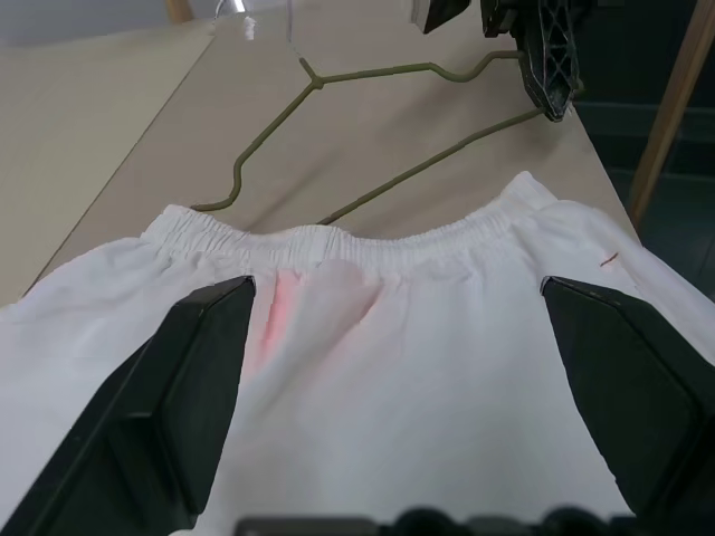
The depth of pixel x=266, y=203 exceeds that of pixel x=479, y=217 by 0.066 meters.
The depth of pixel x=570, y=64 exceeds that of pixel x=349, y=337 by 0.056 meters.
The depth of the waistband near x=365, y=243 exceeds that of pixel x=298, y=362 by 0.051 meters.
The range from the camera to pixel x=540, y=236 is 0.224 meters.
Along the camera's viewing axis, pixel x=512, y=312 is 0.203 meters out.
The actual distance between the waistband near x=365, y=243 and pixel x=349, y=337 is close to 0.065 meters.
